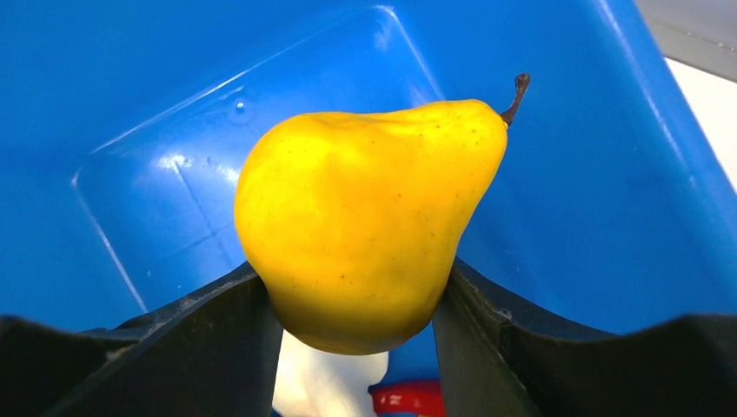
### The point at (72, 301) or the point at (513, 43), farther from camera?
The point at (72, 301).

### does the point at (357, 223) exceed 50mm in distance from the camera
(yes/no)
Yes.

### Depth comparison between the point at (374, 293) and the point at (471, 95): which is farther?
The point at (471, 95).

### Report the depth value at the point at (56, 234).
220mm.

### Camera distance of the point at (129, 305)?
238mm.

### how far apart the point at (72, 301) and the point at (374, 293)
205mm.

